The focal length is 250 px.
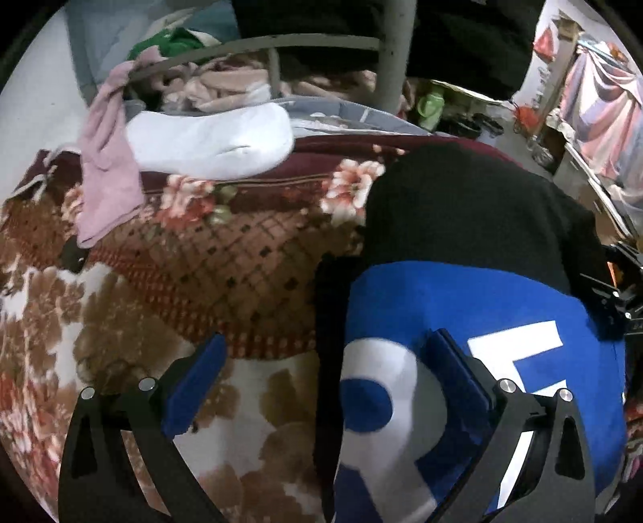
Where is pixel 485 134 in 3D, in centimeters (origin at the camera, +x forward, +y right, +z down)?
(133.3, 116.0, -94.5)

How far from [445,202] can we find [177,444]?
0.324m

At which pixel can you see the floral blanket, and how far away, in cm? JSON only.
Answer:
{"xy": [201, 250], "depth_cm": 29.3}

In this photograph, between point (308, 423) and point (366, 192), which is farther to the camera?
point (366, 192)

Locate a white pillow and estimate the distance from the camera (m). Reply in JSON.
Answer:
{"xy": [209, 141], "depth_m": 0.300}

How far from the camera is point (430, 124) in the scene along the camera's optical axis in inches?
61.87

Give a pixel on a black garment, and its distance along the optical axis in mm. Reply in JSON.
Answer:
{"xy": [462, 209], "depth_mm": 119}

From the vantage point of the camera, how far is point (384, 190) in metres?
0.143

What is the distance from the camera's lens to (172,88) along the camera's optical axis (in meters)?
0.359

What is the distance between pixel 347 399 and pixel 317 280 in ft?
0.568

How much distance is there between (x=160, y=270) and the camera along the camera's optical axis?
0.281 meters

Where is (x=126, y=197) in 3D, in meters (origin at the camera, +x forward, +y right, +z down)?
(0.317, -0.353, -0.118)

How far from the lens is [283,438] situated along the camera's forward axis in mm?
187

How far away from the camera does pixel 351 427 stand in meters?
0.091

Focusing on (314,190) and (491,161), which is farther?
(314,190)

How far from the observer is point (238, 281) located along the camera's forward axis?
27.0cm

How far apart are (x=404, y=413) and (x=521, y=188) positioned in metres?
0.157

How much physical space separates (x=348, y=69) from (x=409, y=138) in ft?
0.652

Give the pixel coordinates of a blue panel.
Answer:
(402,306)

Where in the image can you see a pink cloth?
(105,169)

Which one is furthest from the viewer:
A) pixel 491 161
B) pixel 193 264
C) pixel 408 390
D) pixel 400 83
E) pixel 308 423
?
pixel 400 83

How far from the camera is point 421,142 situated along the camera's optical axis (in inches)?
12.16

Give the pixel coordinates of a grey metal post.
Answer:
(392, 52)
